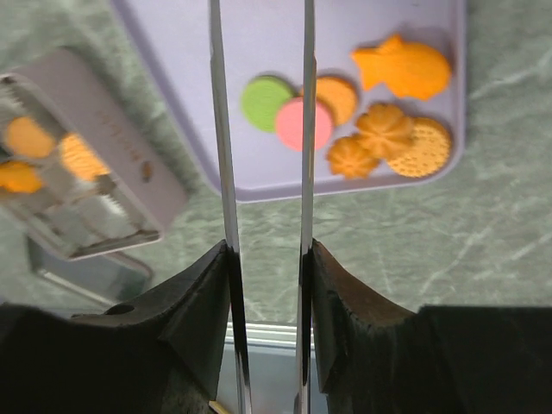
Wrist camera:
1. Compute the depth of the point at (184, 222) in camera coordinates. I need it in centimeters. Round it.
Roughly 40 centimeters
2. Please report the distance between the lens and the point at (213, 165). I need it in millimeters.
Roughly 322 millimeters
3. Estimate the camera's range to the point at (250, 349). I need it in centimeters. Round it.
Roughly 59 centimeters
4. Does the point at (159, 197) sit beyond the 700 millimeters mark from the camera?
No
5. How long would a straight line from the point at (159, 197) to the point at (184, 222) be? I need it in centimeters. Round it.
Roughly 8 centimeters
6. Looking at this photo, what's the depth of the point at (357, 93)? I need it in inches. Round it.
Roughly 10 inches
